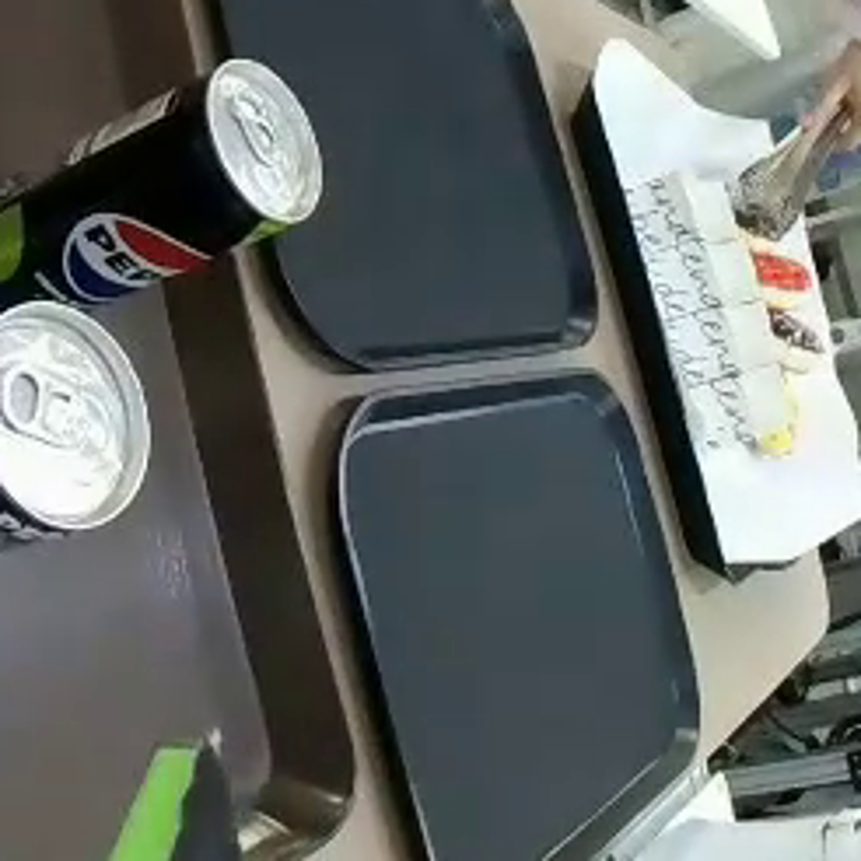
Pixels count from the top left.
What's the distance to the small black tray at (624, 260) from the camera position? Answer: ~88.9 cm
